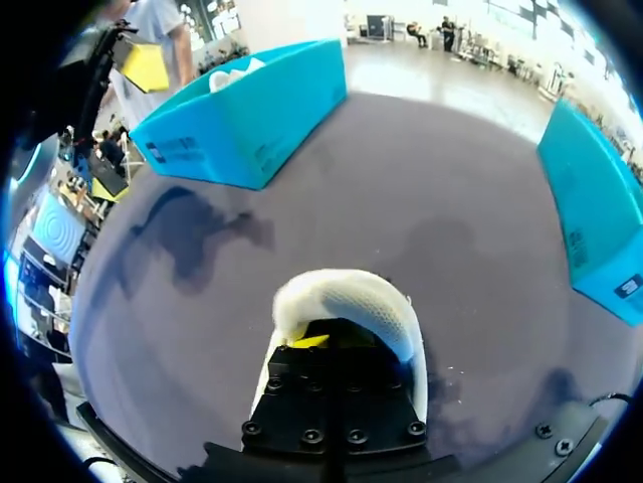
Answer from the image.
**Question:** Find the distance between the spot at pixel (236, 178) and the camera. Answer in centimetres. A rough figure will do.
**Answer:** 24cm.

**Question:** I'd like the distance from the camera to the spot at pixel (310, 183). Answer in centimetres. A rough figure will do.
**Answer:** 24cm.

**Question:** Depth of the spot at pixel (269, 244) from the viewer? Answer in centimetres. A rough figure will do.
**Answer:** 21cm.

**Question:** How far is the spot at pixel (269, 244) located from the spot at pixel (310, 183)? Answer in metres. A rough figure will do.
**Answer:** 0.09m.

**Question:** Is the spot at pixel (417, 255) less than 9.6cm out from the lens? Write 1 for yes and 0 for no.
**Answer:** 0

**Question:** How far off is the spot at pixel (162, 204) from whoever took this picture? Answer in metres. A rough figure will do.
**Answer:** 0.28m.

